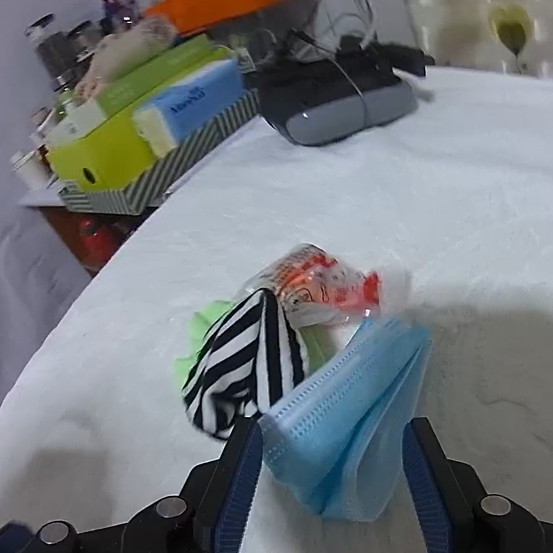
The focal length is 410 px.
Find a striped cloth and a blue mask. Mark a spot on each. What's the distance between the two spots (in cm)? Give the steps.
Striped cloth: at (252, 356), depth ≈ 14.8 cm
Blue mask: at (332, 437), depth ≈ 13.3 cm
Gap across the image ≈ 3.9 cm
Depth gap = 14.8 - 13.3 = 1.5 cm
Distance = sqrt(gap across the image^2 + depth gap^2) = sqrt(3.9^2 + 1.5^2) = 4.2 cm
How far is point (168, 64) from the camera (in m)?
0.417
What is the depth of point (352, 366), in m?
0.144
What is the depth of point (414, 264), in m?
0.219
